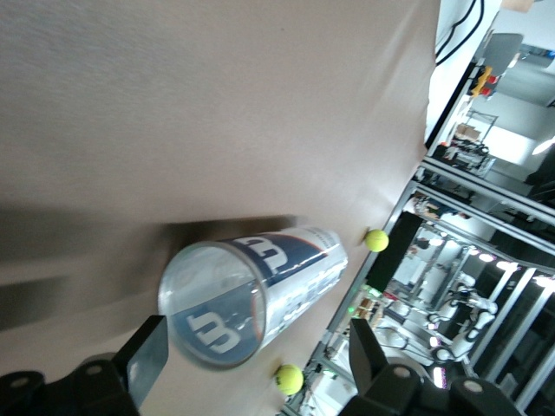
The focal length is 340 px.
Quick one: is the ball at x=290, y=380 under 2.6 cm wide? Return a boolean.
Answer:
False
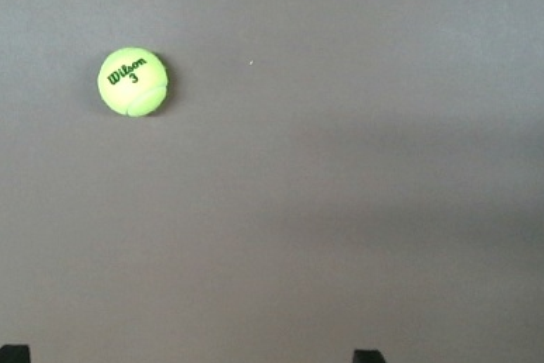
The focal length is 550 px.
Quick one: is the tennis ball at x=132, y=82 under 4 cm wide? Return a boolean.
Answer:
False
